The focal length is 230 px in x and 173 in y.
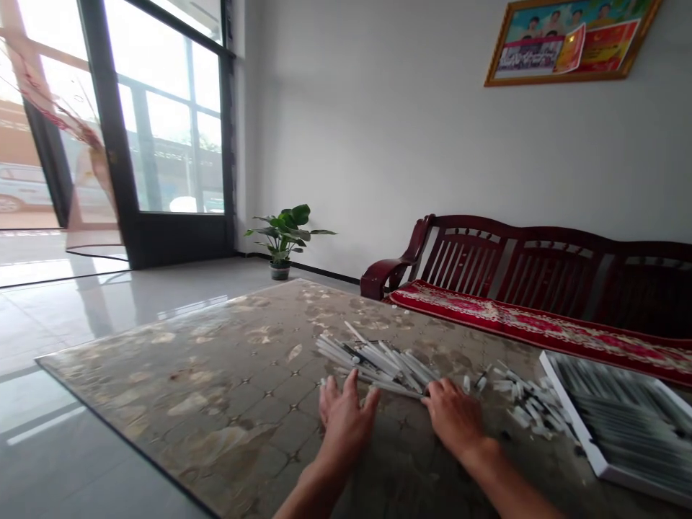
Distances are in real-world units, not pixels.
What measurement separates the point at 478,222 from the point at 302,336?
4.266ft

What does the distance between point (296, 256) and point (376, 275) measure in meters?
1.054

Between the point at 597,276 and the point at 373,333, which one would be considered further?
the point at 597,276

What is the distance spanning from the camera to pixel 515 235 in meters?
1.195

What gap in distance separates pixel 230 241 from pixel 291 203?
1.057 metres

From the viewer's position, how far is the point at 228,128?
89.97 inches

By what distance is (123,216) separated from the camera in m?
2.051

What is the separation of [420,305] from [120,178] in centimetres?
226.5

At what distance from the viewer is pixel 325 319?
27.22 inches

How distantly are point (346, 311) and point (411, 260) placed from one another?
90.3cm

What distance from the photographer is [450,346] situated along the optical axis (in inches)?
21.89

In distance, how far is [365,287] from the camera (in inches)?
44.56

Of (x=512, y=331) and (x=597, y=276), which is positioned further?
(x=597, y=276)

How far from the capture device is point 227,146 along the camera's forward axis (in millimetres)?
2372

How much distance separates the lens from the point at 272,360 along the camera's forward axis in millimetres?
523

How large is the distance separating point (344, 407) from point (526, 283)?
137.8cm

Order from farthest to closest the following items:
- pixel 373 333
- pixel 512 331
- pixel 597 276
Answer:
pixel 597 276, pixel 512 331, pixel 373 333

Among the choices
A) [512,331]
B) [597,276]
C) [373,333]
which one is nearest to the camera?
[373,333]

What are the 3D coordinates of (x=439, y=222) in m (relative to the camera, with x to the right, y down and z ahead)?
(0.621, -0.328, 1.411)

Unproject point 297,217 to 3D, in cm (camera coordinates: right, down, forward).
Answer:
(-36.3, -44.3, 195.0)

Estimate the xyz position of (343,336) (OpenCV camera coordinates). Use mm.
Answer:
(1, 262, 607)

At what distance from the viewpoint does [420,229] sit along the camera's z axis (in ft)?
4.812
